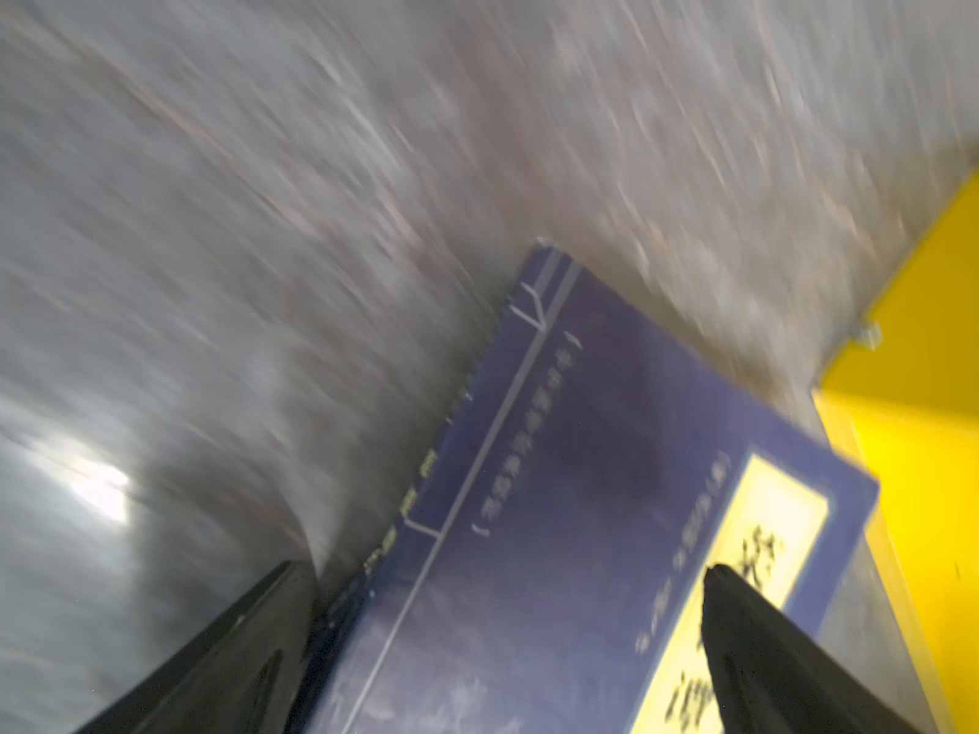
side shift to align with the yellow label at pixel (773, 521): right by 3 inches
